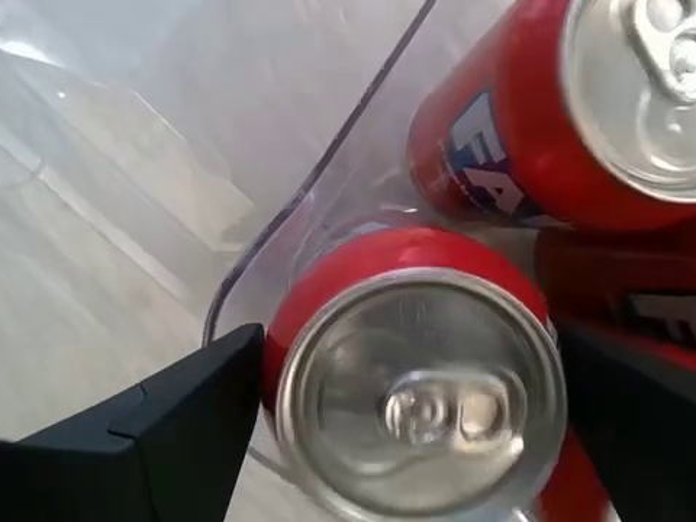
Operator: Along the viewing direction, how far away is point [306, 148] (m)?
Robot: 0.208
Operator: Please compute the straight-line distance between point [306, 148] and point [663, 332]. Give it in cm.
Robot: 15.1
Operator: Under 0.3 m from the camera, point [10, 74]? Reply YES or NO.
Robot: YES
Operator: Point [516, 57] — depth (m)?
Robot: 0.099
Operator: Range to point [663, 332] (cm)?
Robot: 13.3
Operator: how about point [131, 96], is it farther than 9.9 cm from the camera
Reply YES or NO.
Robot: YES
